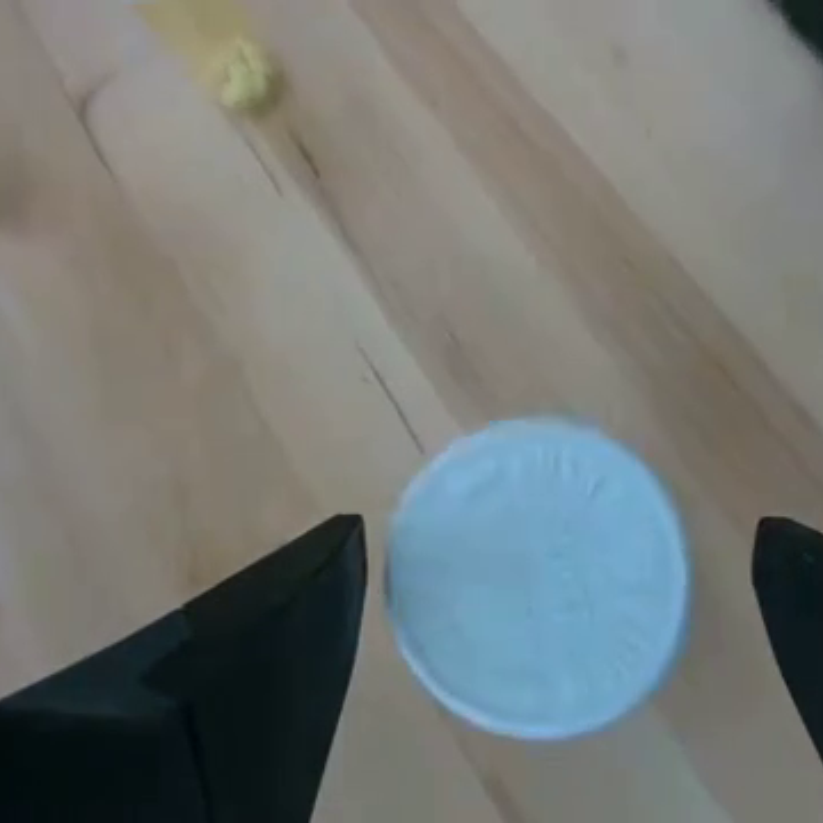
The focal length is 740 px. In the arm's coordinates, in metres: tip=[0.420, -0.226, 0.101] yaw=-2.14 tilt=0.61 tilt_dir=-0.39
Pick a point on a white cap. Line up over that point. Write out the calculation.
White cap: pixel (536, 606)
Spot straight below the gripper: (564, 547)
Gap right in the picture ≈ -0.003 m
Gap up in the picture ≈ -0.009 m
Picture right, in the arm's axes = (cos(yaw), sin(yaw)) = (cos(-2.14), sin(-2.14)) = (-0.539, -0.842)
Picture up, in the arm's axes = (-sin(yaw), cos(yaw)) = (0.842, -0.539)
Move = gap right × picture right + gap up × picture up = -0.003 × (-0.539, -0.842) + (-0.009) × (0.842, -0.539) = (-0.006, 0.007) m
Goal = tip + move = (0.420, -0.226) + (-0.006, 0.007) = (0.414, -0.219) m
Distance to move = √((-0.006)² + 0.007²) = 0.009 m
Lined up before moving (within 0.02 m)? 0.009 < 0.02, so yes
